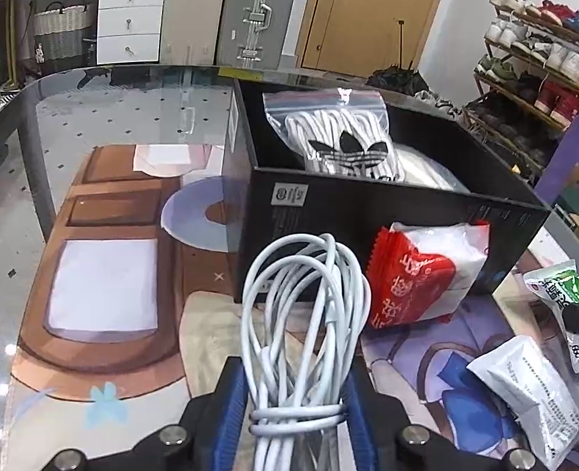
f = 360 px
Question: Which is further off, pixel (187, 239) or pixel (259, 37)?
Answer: pixel (259, 37)

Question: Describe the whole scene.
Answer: A gripper with dark fingers is at a bundle of white cord on a table with a colorful cartoon-like print. Behind it is a black open box holding a clear bag with a black logo, and small red, white and green packets lie nearby. In the background there are shelves of shoes, a wooden door and white drawers.

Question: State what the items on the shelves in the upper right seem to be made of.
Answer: The shoes there seem to be made of fabric, leather or similar material, with rubbery soles.

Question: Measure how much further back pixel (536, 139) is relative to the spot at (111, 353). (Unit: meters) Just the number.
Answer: 1.230

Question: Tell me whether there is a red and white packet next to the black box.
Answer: Yes, there is.

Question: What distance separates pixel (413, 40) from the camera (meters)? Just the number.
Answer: 2.295

